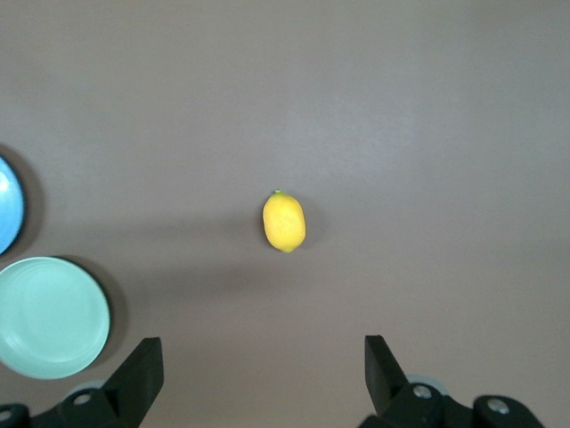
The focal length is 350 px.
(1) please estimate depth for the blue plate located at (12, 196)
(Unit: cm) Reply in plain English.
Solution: It's about 53.2 cm away.
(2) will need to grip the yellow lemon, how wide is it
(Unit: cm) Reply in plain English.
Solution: Roughly 5.8 cm.
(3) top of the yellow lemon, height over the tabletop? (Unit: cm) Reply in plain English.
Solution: Its top is 5.4 cm up.
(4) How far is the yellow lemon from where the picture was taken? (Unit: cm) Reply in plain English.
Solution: Roughly 48.9 cm from the viewpoint.
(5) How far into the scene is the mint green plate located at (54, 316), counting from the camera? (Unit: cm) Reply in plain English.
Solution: 56.0 cm or so.
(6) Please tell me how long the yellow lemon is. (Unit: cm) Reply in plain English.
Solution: About 8.9 cm, I think.
